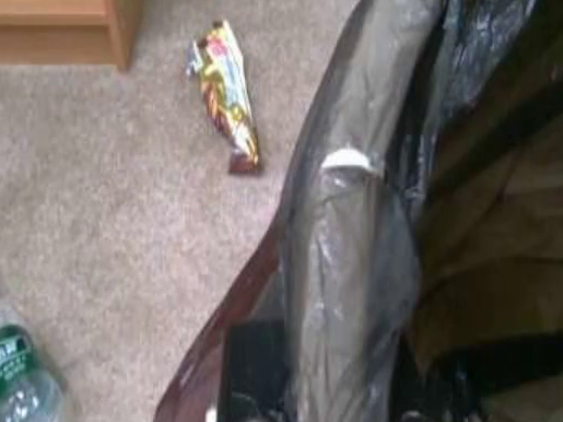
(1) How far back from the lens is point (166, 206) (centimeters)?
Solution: 67.0 centimeters
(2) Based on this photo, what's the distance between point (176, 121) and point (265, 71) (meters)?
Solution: 0.141 meters
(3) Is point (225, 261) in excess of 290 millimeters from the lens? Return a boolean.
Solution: True
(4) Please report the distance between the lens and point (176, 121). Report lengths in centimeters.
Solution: 74.7 centimeters
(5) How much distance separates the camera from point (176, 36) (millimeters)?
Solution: 841 millimeters
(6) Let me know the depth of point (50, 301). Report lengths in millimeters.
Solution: 605 millimeters
